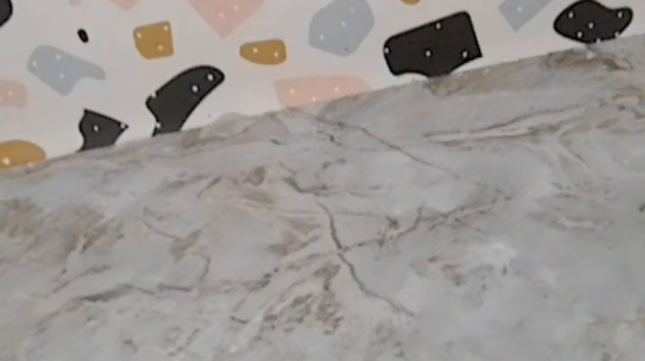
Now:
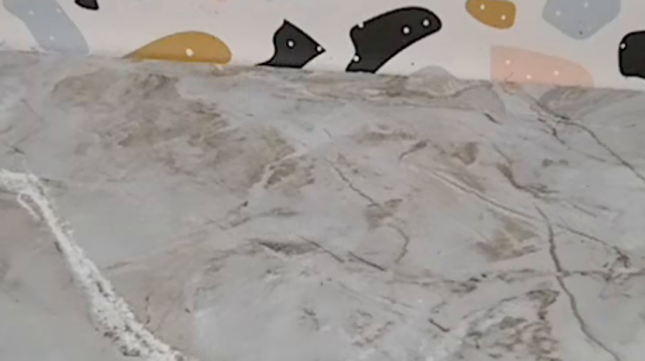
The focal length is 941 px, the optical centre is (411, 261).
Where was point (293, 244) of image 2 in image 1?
[109, 291]
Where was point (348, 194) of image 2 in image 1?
[154, 238]
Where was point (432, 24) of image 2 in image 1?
[215, 77]
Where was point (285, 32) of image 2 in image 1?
[88, 120]
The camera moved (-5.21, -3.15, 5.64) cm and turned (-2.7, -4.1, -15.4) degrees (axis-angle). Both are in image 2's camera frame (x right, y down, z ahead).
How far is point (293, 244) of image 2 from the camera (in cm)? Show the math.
Match in image 1: (109, 291)
Lens distortion: small
Without the rotation = (109, 291) rotated by (2.7, 4.1, 15.4) degrees = (189, 176)
Parallax in x = 189 - 293 = -104 px
Pixels from centre = 189 - 411 = -222 px
Depth = (focal length * move right - pixels from centre * move ahead) / parallax = (941 * (-5.21) - (-222) * 5.64) / (-104) = (-4902.61 - (-1252.08)) / (-104) = -3650.53 / (-104) = 35.1 cm
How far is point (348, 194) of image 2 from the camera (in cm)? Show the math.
Match in image 1: (154, 238)
Lens distortion: small
Without the rotation = (154, 238) rotated by (2.7, 4.1, 15.4) degrees = (244, 137)
Parallax in x = 244 - 348 = -104 px
Pixels from centre = 244 - 411 = -167 px
Depth = (focal length * move right - pixels from centre * move ahead) / parallax = (941 * (-5.21) - (-167) * 5.64) / (-104) = (-4902.61 - (-941.88)) / (-104) = -3960.73 / (-104) = 38.1 cm
